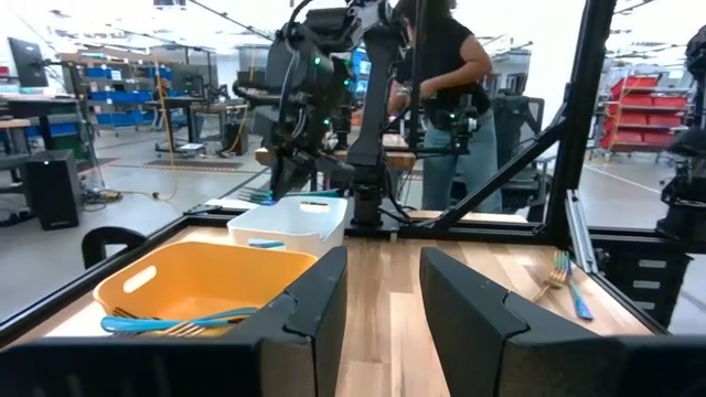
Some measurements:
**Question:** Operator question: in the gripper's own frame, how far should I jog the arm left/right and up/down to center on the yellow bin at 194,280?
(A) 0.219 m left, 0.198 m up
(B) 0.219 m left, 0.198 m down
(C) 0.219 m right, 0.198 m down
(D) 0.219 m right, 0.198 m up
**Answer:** (B)

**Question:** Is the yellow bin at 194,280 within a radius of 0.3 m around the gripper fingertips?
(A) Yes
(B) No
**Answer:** (B)

